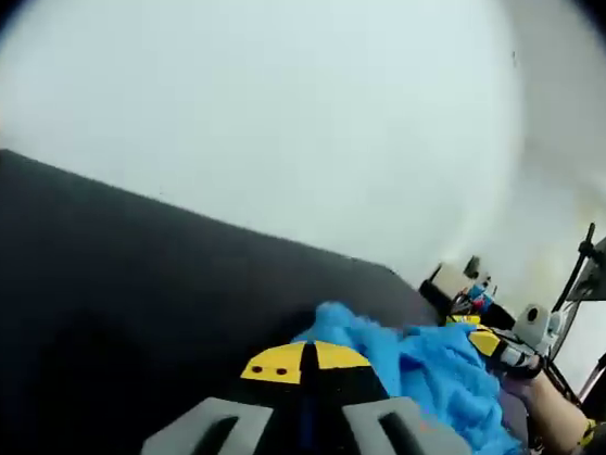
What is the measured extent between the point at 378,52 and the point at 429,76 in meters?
0.20

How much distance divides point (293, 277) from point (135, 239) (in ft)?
0.73

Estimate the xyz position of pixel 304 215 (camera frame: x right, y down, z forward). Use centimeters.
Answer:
(0.3, -2.5, 47.6)

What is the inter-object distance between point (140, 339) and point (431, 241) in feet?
3.37

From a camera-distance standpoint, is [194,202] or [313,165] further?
[313,165]

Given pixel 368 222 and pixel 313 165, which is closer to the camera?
pixel 313 165

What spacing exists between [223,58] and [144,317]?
0.33m

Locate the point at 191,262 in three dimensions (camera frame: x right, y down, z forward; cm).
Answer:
(-12.2, 3.7, 22.8)

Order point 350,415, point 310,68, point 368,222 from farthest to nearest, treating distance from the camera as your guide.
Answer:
point 368,222, point 310,68, point 350,415

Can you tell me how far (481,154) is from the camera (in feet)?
2.63

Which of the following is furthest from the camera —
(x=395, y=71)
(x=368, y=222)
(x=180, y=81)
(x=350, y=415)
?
(x=368, y=222)

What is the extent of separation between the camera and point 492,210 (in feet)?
4.47

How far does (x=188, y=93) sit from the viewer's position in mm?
254

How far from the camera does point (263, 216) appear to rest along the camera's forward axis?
0.43 metres

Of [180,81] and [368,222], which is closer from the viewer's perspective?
[180,81]

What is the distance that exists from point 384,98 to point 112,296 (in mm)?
542

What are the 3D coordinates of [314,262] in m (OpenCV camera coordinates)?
(0.022, 0.066, 0.436)

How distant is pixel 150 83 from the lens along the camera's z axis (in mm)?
215

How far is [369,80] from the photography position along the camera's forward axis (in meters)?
0.38

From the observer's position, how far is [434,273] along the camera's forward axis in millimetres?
1149

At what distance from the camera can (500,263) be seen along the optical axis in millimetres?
1617

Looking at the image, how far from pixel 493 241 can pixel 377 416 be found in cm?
249.1

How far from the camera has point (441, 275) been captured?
3.650 ft
